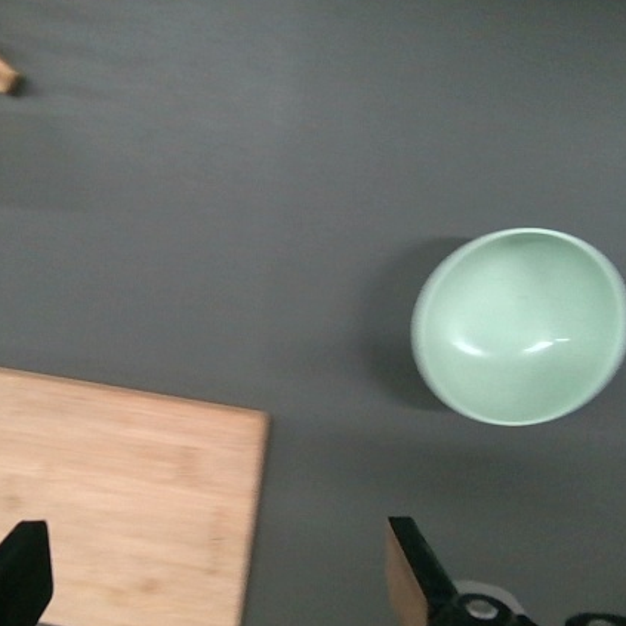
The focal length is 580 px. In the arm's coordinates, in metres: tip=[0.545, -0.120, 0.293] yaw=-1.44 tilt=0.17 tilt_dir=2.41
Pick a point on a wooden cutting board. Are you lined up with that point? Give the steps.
Wooden cutting board: at (141, 480)
Where the gripper would land: (292, 342)
Gap right in the image ≈ -0.127 m
Gap up in the image ≈ -0.117 m
Image right, in the arm's axes = (cos(yaw), sin(yaw)) = (cos(-1.44), sin(-1.44)) = (0.130, -0.991)
Image up, in the arm's axes = (-sin(yaw), cos(yaw)) = (0.991, 0.130)
Move = gap right × image right + gap up × image up = -0.127 × (0.130, -0.991) + (-0.117) × (0.991, 0.130) = (-0.132, 0.111) m
Goal = tip + move = (0.545, -0.120) + (-0.132, 0.111) = (0.413, -0.009) m
Distance to move = √((-0.132)² + 0.111²) = 0.172 m
Lined up (within 0.02 m)? 0.172 ≥ 0.02, so no
